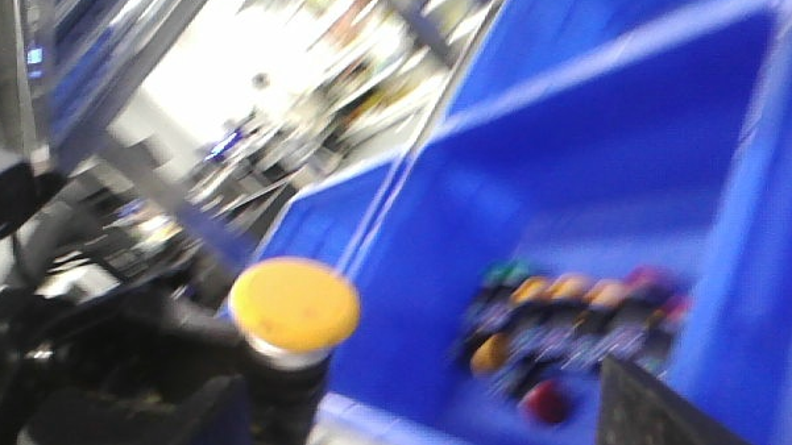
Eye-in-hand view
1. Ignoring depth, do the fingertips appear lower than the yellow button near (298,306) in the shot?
Yes.
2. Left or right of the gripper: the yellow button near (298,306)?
Left, judging by the image.
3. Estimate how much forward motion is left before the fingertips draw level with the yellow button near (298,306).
It's 0.075 m.
